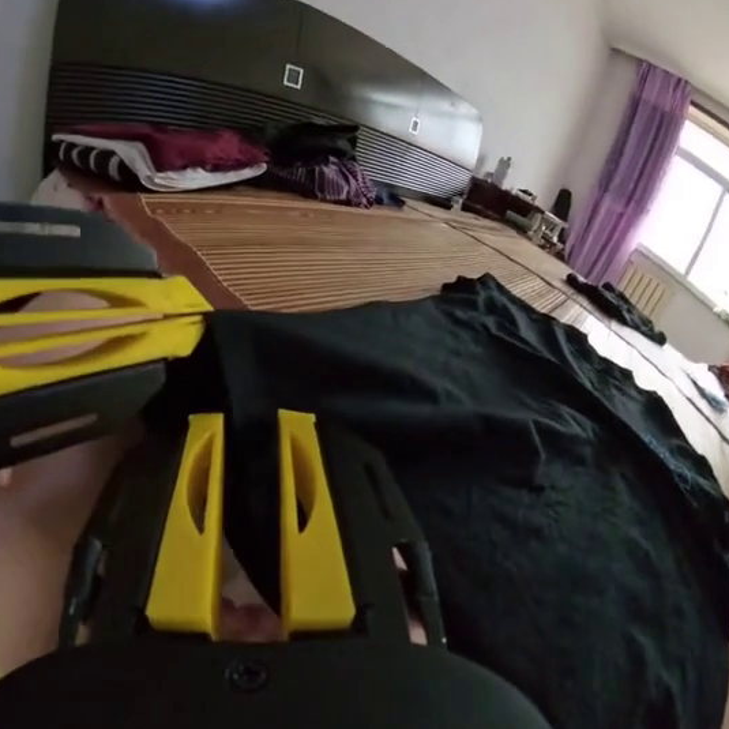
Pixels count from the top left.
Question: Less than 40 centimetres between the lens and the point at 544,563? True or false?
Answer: True.

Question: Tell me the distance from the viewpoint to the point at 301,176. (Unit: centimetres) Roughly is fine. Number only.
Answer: 106

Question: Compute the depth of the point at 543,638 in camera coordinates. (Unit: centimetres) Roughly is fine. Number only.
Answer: 24

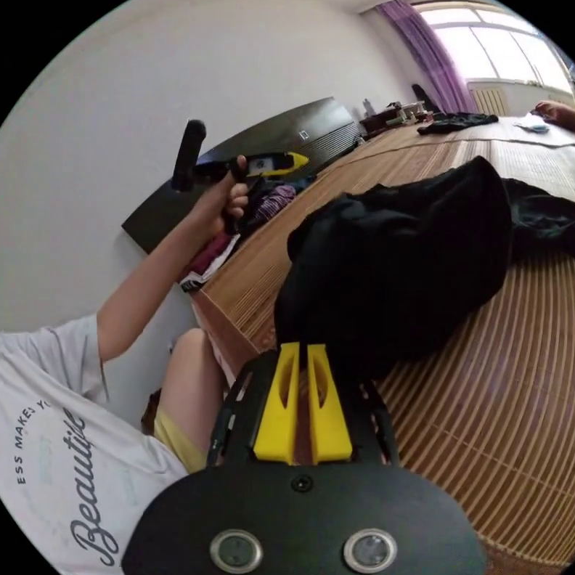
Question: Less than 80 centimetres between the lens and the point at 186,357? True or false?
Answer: True.

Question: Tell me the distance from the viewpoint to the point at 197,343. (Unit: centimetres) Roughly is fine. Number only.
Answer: 62

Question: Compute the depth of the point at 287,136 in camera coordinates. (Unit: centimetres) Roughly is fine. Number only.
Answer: 168

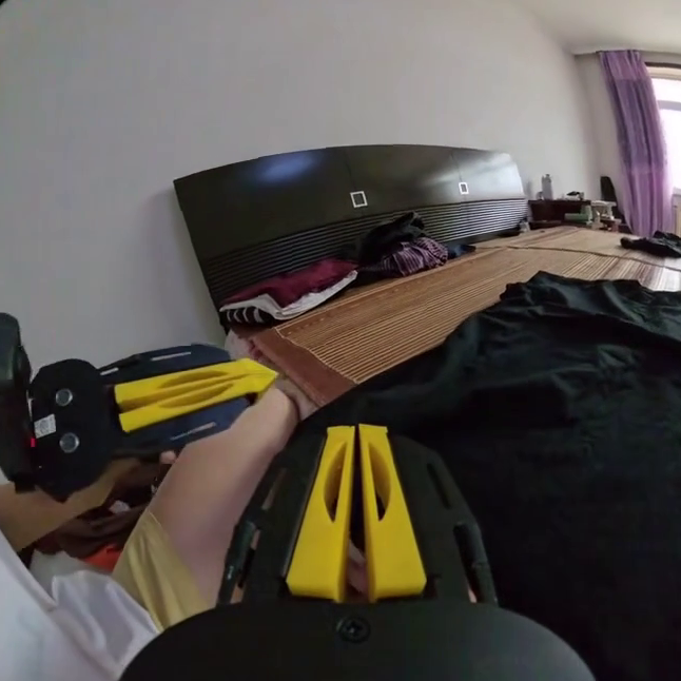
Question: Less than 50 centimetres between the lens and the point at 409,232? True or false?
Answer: False.

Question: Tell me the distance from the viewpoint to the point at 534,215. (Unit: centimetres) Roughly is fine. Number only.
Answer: 234

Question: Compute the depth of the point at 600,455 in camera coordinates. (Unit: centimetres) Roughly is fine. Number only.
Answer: 20

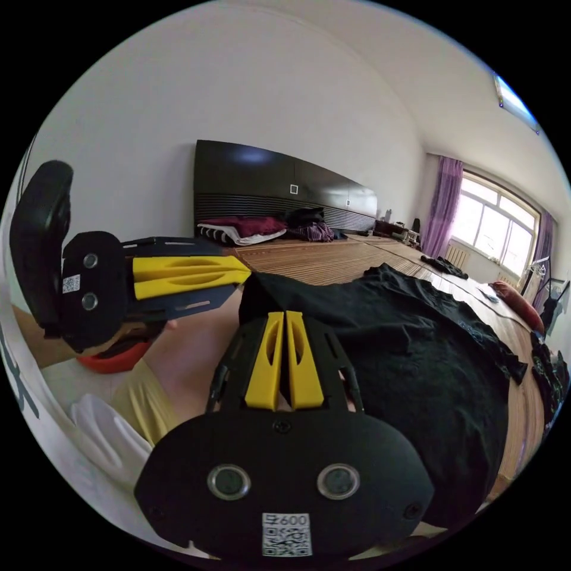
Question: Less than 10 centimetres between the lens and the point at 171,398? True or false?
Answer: False.

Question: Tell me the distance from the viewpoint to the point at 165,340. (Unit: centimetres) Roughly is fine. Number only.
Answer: 27

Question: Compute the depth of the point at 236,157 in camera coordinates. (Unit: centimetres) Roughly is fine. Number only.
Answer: 101

